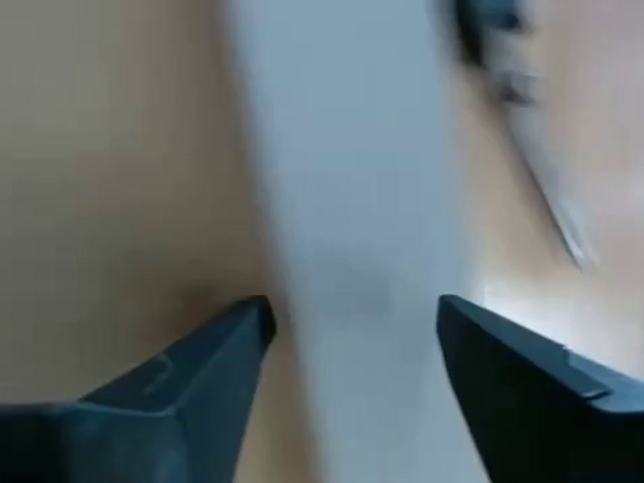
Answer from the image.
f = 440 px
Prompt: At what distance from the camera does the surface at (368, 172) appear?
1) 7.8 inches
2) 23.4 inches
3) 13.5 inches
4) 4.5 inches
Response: 4

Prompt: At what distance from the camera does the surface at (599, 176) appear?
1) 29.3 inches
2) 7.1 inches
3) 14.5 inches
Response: 2

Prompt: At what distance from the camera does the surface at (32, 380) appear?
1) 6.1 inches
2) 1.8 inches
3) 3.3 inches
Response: 3

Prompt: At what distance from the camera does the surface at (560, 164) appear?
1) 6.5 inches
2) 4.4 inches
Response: 1

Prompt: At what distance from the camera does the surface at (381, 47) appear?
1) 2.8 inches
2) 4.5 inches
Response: 2

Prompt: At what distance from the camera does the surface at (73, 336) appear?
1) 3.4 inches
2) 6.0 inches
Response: 1

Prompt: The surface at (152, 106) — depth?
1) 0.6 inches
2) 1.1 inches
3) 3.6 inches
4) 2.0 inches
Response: 3

